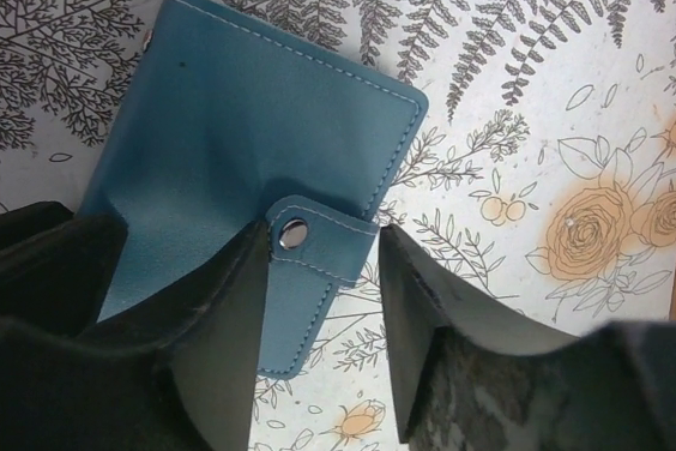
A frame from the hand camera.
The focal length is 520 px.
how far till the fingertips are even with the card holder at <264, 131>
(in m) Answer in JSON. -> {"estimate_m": 0.016}
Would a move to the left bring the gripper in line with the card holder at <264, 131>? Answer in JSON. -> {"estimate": true}
